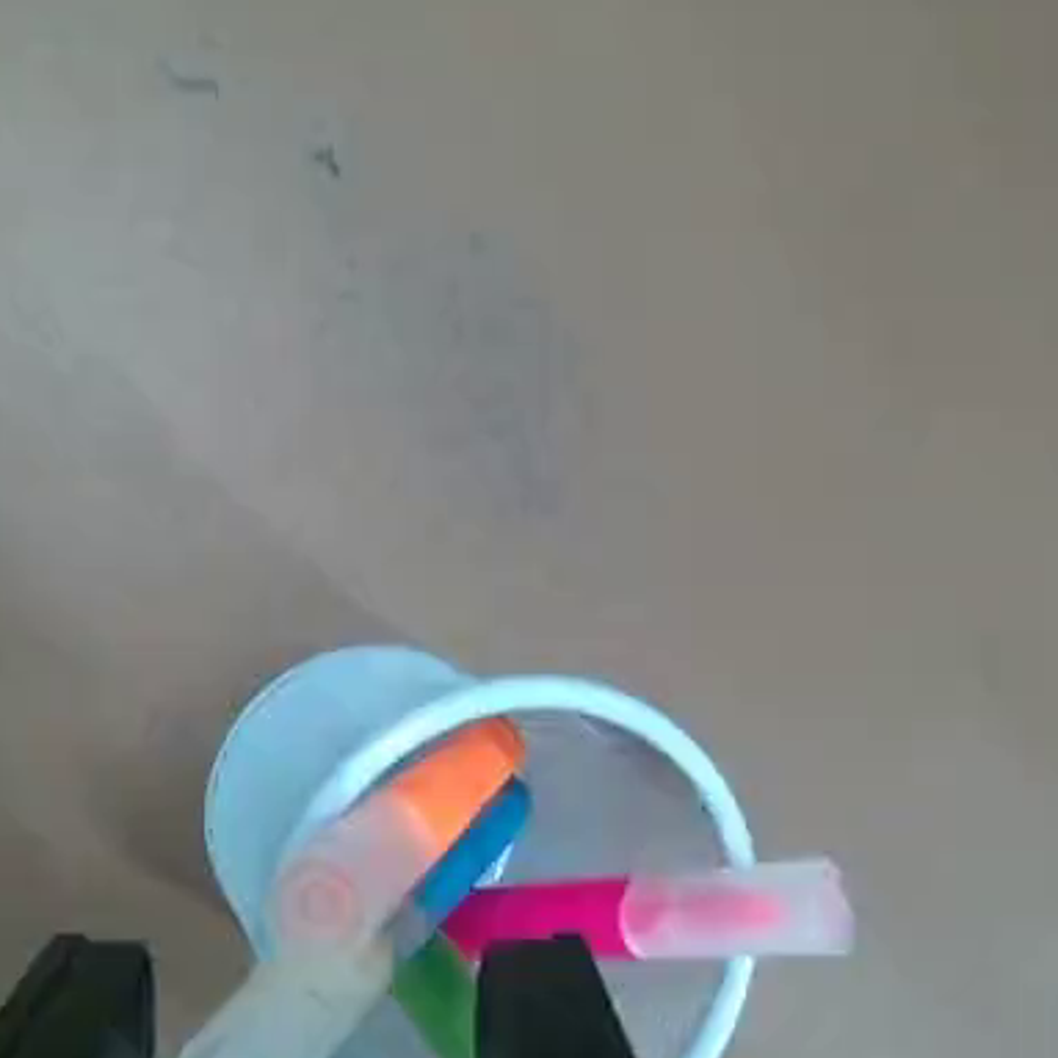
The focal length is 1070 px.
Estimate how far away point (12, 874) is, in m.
0.241
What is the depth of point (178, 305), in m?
0.240
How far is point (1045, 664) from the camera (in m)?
0.329
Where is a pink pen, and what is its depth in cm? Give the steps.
Location: (783, 907)
Edge pixels: (646, 878), (648, 958)
Span in the image = sqrt((648 - 646)^2 + (958 - 878)^2) = 80 px
Actual span ≈ 1.4 cm
Depth = focal length * actual span / span in the image = 1070 * 1.4 / 80 = 18.7 cm
